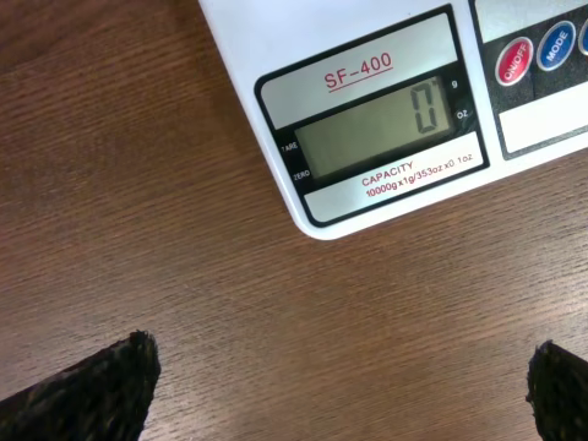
What advance is still needed to bring the fingertips level with the scale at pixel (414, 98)?
7.0 centimetres
What advance is still needed to bring the fingertips level with the red button?
7.3 centimetres
For alignment with the red button, is a rightward move of the end effector required?
Yep
